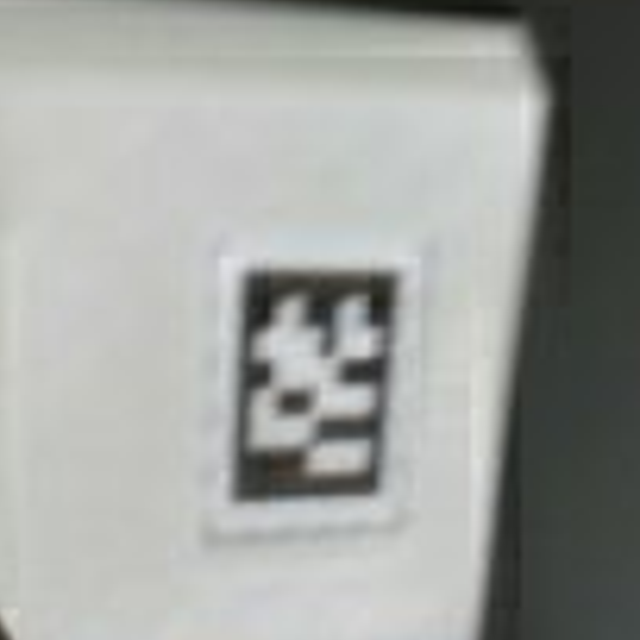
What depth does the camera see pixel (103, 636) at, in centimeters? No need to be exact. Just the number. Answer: 14
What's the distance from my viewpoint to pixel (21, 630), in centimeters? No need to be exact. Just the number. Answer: 13
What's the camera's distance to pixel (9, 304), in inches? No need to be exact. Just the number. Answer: 4
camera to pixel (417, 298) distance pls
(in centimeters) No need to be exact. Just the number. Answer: 12
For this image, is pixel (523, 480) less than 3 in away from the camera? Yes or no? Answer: No
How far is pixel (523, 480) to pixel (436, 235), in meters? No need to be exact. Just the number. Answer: 0.04
